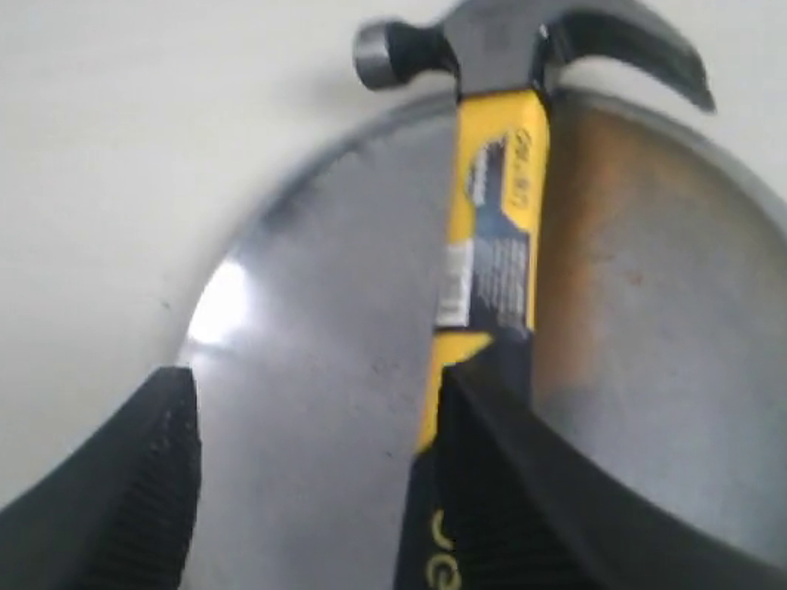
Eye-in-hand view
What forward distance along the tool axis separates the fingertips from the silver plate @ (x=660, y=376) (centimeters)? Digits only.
6.3
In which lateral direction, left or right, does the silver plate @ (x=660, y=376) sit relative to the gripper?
right
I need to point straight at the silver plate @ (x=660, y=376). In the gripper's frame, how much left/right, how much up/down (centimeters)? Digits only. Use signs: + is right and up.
[9.0, -3.3]
